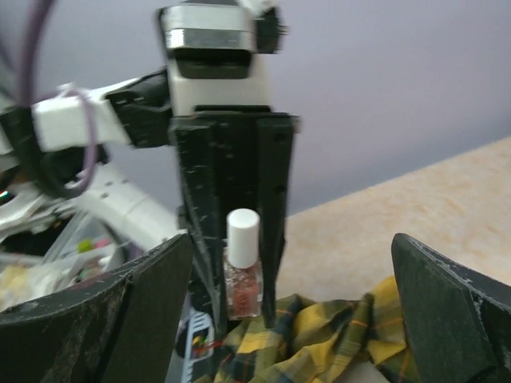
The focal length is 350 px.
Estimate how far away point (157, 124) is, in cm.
30.3
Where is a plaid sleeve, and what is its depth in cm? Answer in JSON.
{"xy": [335, 333], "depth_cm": 39.3}
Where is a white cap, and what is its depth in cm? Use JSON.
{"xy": [241, 219], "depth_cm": 17.7}
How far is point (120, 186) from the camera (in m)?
0.475
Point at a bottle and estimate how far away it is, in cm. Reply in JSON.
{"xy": [243, 283], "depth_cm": 19.0}
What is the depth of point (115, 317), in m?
0.085
